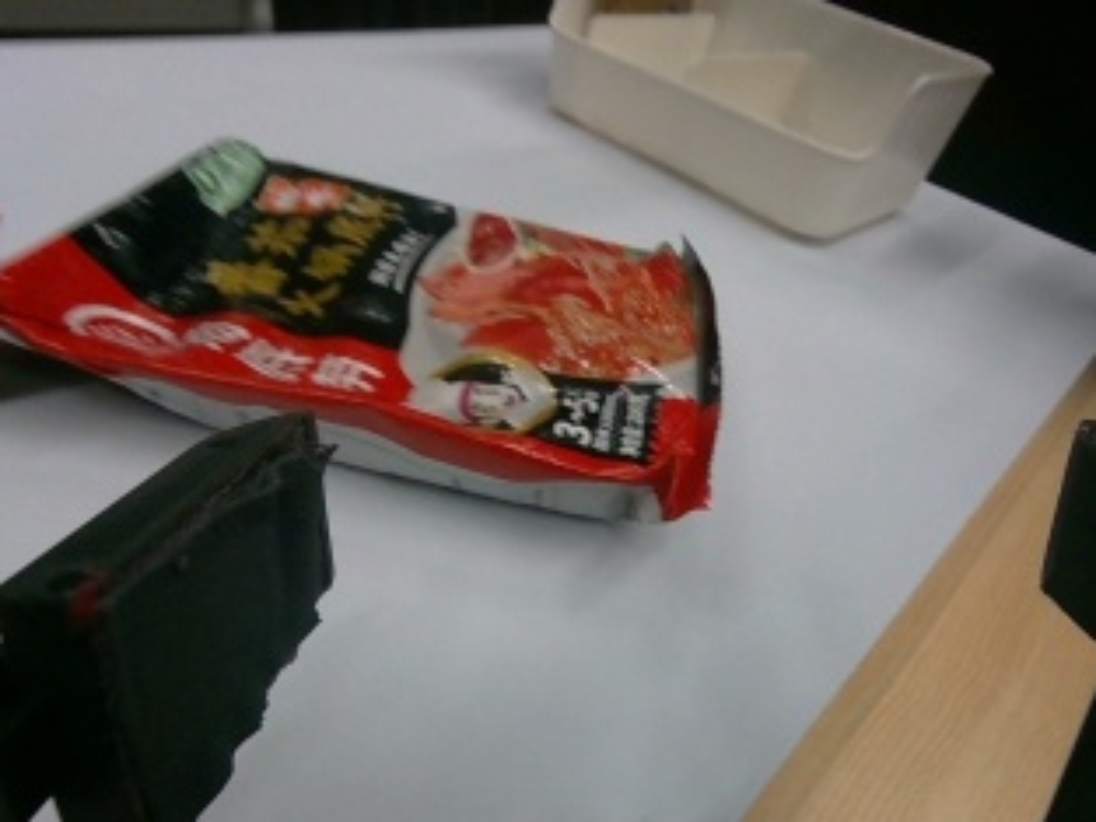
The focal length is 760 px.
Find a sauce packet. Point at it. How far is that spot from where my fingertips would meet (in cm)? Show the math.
Where the fingertips would meet: at (681, 470), depth ~ 11.4 cm
Sauce packet: at (488, 341), depth ~ 22.5 cm
Ahead = object depth - fingertip depth = 22.5 - 11.4 = 11.1 cm
Right of the fingertips ~ -4.7 cm
Down from the fingertips ~ -3.1 cm
Straight-line distance = sqrt(ahead**2 + right**2 + down**2) = sqrt(11.1**2 + (-4.7)**2 + (-3.1)**2) = 12.4 cm
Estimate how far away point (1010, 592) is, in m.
0.26
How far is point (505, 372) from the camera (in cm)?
21.7
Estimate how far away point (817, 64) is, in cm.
48.2
